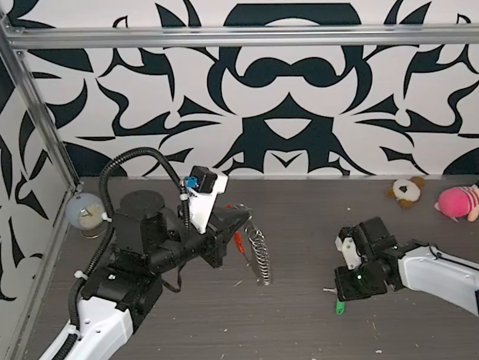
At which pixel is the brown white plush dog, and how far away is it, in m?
(406, 192), 1.183 m
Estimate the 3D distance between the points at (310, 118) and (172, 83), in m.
0.350
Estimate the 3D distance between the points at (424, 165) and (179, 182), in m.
0.870
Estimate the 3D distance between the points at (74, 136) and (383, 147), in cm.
82.4
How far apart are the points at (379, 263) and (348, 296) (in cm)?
15.8
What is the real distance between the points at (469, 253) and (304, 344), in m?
0.497
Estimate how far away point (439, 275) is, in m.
0.634
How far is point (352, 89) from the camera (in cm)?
108.7
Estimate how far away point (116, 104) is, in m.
1.107
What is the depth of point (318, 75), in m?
1.054
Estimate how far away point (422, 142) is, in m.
1.209
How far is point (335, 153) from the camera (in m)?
1.233
